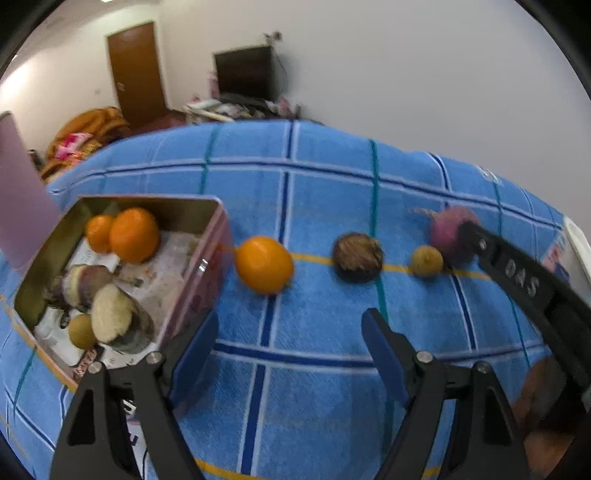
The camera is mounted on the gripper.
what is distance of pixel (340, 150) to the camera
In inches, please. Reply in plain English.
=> Maybe 7.2 in.
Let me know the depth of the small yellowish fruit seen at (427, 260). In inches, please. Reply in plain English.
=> It's 5.9 in away.
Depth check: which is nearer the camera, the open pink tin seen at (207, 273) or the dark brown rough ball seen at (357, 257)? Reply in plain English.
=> The open pink tin is nearer.
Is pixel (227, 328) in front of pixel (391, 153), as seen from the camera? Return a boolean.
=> true
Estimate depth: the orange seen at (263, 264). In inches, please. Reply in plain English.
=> It's about 5.4 in away.
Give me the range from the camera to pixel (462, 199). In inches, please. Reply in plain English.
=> That's 6.5 in.
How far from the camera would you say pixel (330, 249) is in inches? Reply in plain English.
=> Around 7.0 in.
